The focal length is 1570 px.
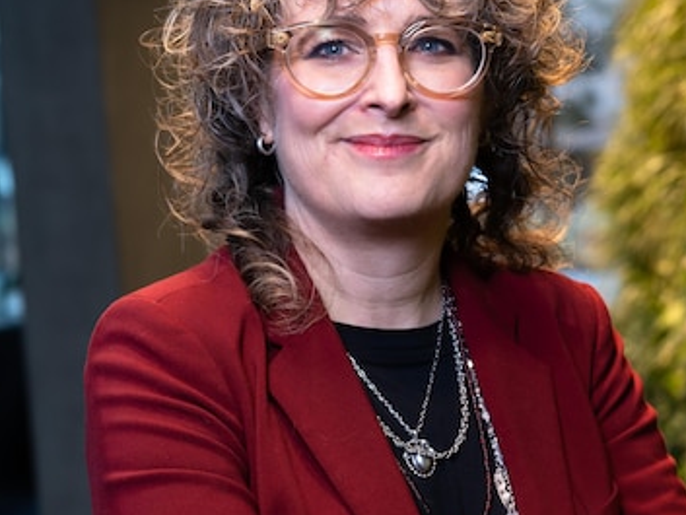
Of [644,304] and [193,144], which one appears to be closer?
[193,144]

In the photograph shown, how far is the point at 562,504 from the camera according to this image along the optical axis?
1429mm

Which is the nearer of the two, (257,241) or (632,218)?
(257,241)

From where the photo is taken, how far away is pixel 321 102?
138 centimetres

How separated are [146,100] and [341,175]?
11.6ft

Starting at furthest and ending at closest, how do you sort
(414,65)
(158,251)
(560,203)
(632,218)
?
(632,218) → (158,251) → (560,203) → (414,65)

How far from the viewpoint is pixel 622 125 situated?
671cm

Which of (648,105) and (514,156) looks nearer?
(514,156)

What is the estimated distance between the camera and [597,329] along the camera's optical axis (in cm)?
161

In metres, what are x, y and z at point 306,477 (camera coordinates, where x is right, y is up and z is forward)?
(-0.03, -0.19, 1.35)

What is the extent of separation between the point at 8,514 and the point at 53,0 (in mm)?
3767

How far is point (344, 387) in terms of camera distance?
139 cm

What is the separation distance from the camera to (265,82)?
1452 mm

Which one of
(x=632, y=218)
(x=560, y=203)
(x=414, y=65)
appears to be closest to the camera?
(x=414, y=65)

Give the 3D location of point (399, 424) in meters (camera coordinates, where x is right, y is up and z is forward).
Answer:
(0.05, -0.15, 1.43)

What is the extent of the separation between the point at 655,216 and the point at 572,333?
397cm

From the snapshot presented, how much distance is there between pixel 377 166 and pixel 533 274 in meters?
0.30

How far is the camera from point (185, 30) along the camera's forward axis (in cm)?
155

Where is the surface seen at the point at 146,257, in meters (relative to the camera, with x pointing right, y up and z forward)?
(-0.59, 0.00, 4.86)

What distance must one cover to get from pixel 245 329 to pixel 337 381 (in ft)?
0.30

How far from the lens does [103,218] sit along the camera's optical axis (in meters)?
4.70

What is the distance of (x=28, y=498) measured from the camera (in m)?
8.13

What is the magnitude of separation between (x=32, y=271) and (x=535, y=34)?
11.5ft
